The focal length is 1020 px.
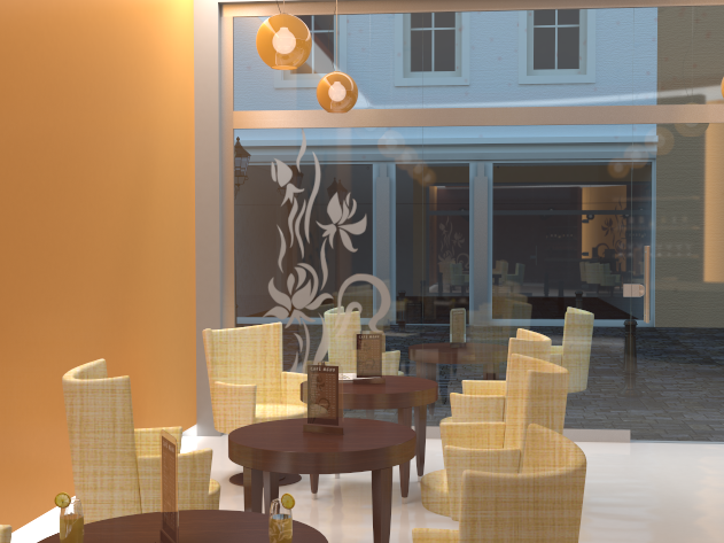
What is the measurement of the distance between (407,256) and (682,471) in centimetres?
266

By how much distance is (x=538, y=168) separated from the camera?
7.99 m

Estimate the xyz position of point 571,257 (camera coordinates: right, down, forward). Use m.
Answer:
(1.66, -0.11, 7.98)

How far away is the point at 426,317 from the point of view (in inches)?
320

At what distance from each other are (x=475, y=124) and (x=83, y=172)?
3.27 metres

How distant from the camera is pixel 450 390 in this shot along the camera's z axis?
8.13 meters

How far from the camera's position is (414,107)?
811cm

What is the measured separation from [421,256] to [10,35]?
3.85 metres

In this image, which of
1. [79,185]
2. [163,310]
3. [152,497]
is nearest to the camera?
[152,497]

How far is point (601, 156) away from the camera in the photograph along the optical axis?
26.0ft

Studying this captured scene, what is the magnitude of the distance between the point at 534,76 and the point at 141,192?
3173 millimetres

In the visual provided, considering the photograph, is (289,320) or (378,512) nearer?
(378,512)

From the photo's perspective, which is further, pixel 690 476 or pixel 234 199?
pixel 234 199

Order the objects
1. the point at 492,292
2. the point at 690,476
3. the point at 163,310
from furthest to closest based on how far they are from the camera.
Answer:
the point at 492,292 → the point at 163,310 → the point at 690,476

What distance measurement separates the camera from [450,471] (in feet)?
14.5

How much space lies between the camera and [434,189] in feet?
26.6

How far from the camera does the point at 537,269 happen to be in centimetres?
801

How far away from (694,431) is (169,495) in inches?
233

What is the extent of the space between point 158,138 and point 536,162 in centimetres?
290

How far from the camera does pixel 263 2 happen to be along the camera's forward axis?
8.22m

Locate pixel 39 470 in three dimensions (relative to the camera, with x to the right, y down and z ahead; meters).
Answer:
(-1.73, 1.06, 5.50)

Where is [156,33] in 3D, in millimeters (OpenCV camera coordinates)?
(-1469, -1701, 7359)
